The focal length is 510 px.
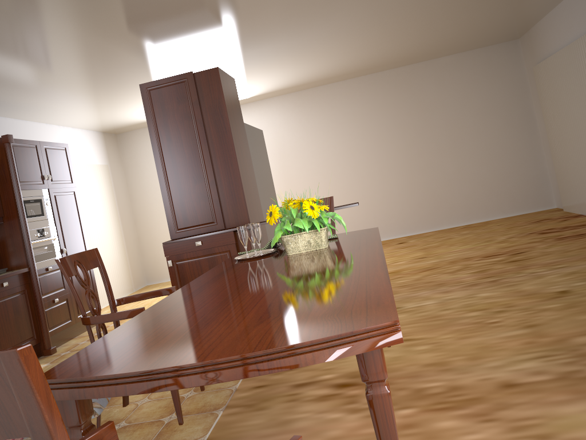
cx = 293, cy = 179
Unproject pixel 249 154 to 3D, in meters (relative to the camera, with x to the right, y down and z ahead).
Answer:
(-0.42, -0.24, 4.91)

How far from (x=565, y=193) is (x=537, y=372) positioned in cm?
494

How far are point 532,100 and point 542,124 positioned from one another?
399 millimetres

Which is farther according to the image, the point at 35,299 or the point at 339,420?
the point at 35,299

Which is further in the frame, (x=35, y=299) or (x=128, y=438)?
(x=35, y=299)

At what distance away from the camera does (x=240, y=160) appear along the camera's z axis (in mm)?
4496

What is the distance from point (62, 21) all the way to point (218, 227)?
199 cm

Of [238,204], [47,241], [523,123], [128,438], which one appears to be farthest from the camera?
[523,123]

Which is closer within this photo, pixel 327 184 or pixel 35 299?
pixel 35 299

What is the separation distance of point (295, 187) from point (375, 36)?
115 inches

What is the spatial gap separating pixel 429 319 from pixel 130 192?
19.5 ft

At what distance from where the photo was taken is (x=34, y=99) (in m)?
5.13

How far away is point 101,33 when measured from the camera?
3.77 meters

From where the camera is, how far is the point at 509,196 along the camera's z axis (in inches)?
286

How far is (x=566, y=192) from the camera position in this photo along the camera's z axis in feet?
21.3

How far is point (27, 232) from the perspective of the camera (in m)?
4.59

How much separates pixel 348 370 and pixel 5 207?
3.55 m

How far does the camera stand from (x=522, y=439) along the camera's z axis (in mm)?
1783

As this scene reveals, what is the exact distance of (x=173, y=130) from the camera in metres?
4.44

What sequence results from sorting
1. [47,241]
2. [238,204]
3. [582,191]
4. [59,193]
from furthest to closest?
[582,191]
[59,193]
[47,241]
[238,204]

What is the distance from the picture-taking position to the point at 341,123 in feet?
24.9

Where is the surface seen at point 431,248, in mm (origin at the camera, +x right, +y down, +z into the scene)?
(1631, 815, 5946)

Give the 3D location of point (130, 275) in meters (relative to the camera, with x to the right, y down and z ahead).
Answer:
(-2.44, 1.44, 7.58)
